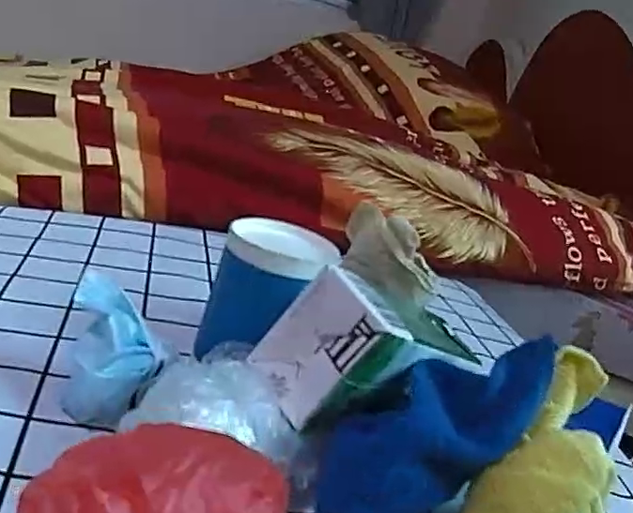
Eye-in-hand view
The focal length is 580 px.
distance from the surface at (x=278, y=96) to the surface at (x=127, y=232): 64.9 centimeters
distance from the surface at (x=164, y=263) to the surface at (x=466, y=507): 30.9 centimeters
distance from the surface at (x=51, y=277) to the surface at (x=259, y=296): 18.3 centimeters
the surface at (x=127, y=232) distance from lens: 47.7 centimeters
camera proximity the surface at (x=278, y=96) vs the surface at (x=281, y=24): The surface at (x=278, y=96)
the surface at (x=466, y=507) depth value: 18.7 centimeters
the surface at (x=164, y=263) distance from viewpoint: 43.1 centimeters
